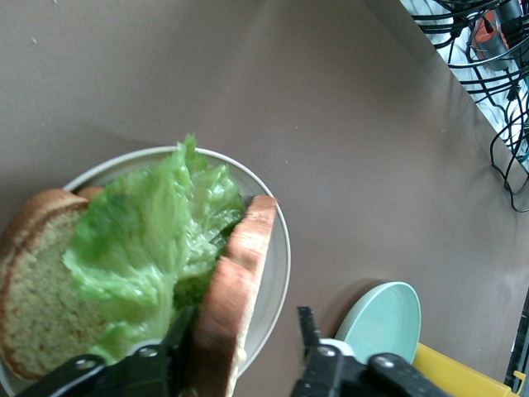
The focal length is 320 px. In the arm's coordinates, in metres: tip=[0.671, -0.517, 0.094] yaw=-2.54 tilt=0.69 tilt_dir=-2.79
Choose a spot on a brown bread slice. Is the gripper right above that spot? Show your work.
Brown bread slice: pixel (40, 281)
Going straight down, the gripper lands at: (204, 288)
Gap right in the image ≈ -0.081 m
Gap up in the image ≈ 0.029 m
Image right, in the arm's axes = (cos(yaw), sin(yaw)) = (cos(-2.54), sin(-2.54)) = (-0.824, -0.566)
Image up, in the arm's axes = (-sin(yaw), cos(yaw)) = (0.566, -0.824)
Move = gap right × image right + gap up × image up = -0.081 × (-0.824, -0.566) + 0.029 × (0.566, -0.824) = (0.083, 0.022) m
New position = tip + move = (0.671, -0.517) + (0.083, 0.022) = (0.754, -0.495) m
Distance to move = √(0.083² + 0.022²) = 0.086 m
Lined up (within 0.02 m)? 0.086 ≥ 0.02, so no
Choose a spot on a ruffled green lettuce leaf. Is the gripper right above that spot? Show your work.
Ruffled green lettuce leaf: pixel (148, 239)
Going straight down, the gripper lands at: (204, 288)
Gap right in the image ≈ -0.029 m
Gap up in the image ≈ 0.038 m
Image right, in the arm's axes = (cos(yaw), sin(yaw)) = (cos(-2.54), sin(-2.54)) = (-0.824, -0.566)
Image up, in the arm's axes = (-sin(yaw), cos(yaw)) = (0.566, -0.824)
Move = gap right × image right + gap up × image up = -0.029 × (-0.824, -0.566) + 0.038 × (0.566, -0.824) = (0.045, -0.015) m
New position = tip + move = (0.671, -0.517) + (0.045, -0.015) = (0.716, -0.532) m
Distance to move = √(0.045² + (-0.015)²) = 0.047 m
Lined up (within 0.02 m)? 0.047 ≥ 0.02, so no
